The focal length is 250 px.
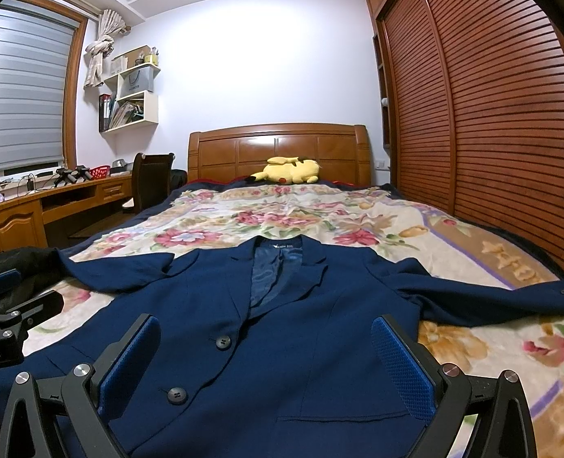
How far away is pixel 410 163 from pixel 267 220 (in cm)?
86.7

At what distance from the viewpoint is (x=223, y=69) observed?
1809 millimetres

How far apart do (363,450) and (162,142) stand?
234.3cm

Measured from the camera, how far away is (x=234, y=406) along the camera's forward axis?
206mm

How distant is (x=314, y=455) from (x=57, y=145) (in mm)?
2248

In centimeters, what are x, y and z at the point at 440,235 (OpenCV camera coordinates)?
(42.6, 1.2, 59.2)

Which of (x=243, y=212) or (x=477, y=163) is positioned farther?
(x=243, y=212)

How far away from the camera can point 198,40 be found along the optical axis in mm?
1727

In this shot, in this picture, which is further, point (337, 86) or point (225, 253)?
point (337, 86)

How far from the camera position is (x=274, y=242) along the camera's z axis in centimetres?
69.3

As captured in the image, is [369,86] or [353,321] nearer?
[353,321]

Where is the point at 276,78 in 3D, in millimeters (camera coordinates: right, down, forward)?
(-27, -1221, 1816)

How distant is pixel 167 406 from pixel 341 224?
0.78m

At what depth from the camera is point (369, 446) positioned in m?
0.15

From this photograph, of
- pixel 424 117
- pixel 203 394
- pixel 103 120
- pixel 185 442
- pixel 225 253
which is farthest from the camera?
pixel 103 120

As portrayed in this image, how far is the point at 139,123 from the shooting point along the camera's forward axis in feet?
5.80

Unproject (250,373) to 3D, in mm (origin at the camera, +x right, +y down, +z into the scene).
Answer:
(-34, 161, 252)

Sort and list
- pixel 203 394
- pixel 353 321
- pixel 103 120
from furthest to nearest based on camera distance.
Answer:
pixel 103 120 > pixel 353 321 > pixel 203 394

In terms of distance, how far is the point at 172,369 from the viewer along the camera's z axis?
0.828 ft

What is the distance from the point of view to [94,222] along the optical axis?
1441 mm

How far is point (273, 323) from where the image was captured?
35.4cm

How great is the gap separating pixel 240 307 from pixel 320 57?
2.09 meters

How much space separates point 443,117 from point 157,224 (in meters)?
1.30
